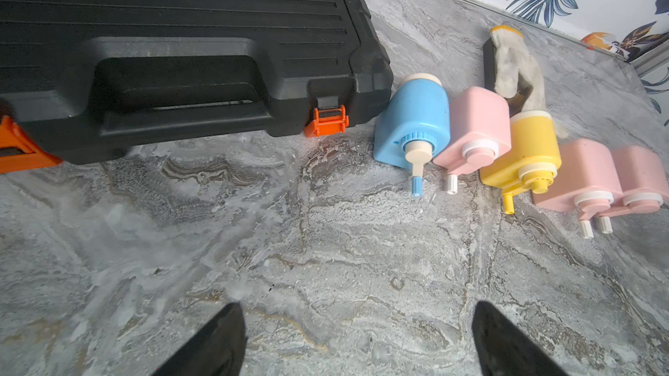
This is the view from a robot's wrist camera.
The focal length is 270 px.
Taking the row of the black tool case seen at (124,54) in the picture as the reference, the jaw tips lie below it.
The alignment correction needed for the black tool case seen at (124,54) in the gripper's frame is 17 centimeters left and 7 centimeters up.
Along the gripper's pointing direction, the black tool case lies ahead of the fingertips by 14 centimeters.
